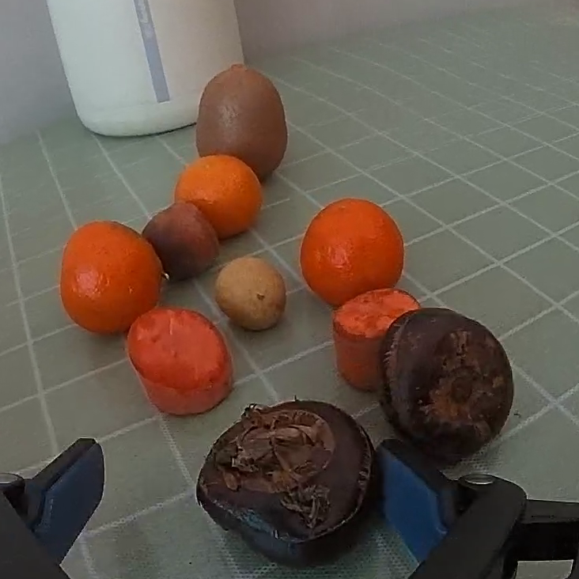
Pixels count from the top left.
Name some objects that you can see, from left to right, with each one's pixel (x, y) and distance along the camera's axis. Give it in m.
orange carrot piece: [182, 361]; 0.183 m
brown round nut: [186, 245]; 0.233 m
brown kiwi: [242, 115]; 0.276 m
brown round nut: [250, 292]; 0.206 m
dark brown water chestnut: [293, 479]; 0.134 m
orange carrot piece: [360, 325]; 0.178 m
dark brown water chestnut: [447, 382]; 0.148 m

